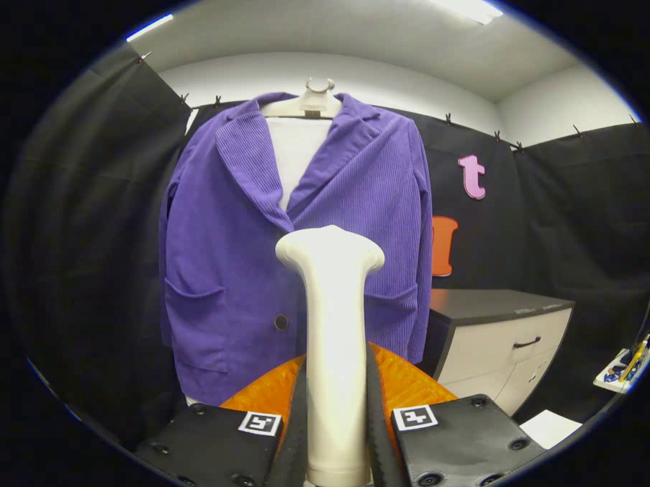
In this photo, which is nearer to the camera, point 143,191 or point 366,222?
point 366,222

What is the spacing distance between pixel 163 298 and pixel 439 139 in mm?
1414

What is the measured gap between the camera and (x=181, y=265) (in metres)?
0.303

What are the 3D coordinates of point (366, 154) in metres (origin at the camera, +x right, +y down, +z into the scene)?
(0.063, -0.162, 0.343)

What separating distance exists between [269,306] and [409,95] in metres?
1.785

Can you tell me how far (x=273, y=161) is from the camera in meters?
0.334

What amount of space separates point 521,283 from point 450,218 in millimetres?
670

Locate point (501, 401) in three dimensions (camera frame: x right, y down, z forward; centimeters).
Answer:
(51.5, 52.8, 37.6)

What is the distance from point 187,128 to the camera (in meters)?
1.103

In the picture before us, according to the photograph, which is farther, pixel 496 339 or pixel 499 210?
pixel 499 210

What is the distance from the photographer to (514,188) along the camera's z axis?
1052 mm

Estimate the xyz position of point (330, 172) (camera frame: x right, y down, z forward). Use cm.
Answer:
(0.6, -12.1, 33.4)

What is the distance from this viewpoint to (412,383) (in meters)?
0.084

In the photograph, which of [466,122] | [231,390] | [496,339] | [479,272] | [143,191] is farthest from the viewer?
[466,122]

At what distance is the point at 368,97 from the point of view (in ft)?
4.091

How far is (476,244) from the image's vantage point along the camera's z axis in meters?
1.041

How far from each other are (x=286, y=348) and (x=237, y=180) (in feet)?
0.885

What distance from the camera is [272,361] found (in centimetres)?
28.5

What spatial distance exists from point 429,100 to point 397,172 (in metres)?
1.594

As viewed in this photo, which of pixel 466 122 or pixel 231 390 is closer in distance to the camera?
pixel 231 390

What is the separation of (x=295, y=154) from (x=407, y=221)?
21.2 centimetres

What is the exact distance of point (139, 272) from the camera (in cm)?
77.4

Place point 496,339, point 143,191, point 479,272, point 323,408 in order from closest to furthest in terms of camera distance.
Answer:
point 323,408, point 496,339, point 143,191, point 479,272
